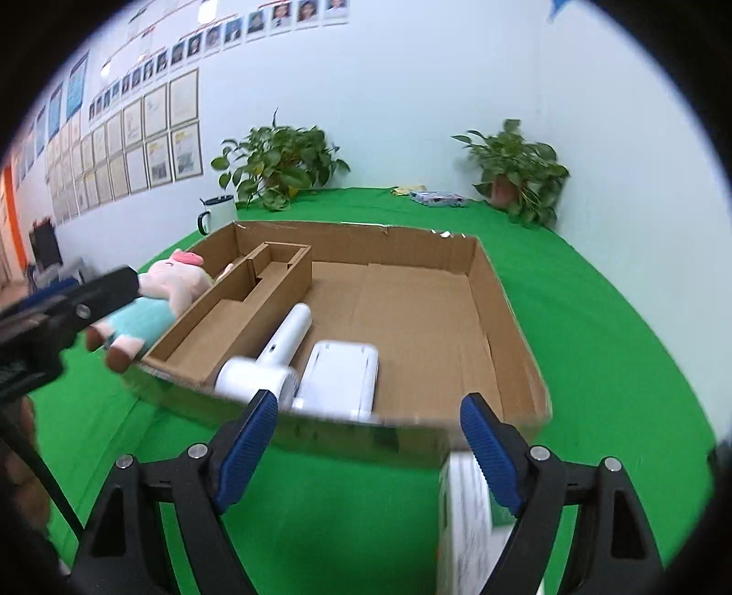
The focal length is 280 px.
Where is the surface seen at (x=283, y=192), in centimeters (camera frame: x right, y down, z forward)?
(-29.1, -42.2, 85.7)

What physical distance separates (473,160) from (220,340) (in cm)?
110.0

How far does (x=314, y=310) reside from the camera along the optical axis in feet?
1.127

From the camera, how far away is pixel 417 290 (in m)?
0.380

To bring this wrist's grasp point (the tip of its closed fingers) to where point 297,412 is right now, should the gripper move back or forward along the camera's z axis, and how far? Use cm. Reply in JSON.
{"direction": "forward", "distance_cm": 2.9}

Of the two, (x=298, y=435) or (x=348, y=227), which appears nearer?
(x=298, y=435)

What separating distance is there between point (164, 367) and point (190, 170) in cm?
140.6

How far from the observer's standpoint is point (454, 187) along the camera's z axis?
102.2 cm

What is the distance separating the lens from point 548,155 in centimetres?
68.9

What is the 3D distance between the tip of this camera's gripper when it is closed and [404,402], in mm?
115

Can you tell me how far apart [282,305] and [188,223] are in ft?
4.569

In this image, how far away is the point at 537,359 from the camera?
0.288m

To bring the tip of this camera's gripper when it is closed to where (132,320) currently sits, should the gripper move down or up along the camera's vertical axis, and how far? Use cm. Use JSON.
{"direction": "up", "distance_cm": 3.3}

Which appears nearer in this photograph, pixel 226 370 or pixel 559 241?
pixel 226 370

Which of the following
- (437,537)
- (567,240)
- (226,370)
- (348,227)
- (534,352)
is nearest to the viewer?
(437,537)

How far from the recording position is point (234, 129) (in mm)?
948

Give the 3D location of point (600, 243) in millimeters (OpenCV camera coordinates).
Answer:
(584, -184, 513)

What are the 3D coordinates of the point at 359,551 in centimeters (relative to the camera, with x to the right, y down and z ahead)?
(-0.6, 15.6, 13.8)

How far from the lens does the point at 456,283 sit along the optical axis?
0.399m

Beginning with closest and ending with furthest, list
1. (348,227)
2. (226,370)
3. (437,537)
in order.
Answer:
1. (437,537)
2. (226,370)
3. (348,227)

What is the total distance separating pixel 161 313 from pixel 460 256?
39.8cm

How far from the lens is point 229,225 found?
0.422 meters

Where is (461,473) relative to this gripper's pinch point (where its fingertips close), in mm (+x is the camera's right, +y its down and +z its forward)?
(59, 65, 25)

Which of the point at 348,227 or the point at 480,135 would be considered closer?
the point at 348,227

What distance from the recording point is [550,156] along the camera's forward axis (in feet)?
2.258

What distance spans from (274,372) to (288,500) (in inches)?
3.84

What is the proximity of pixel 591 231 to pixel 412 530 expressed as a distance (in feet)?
2.583
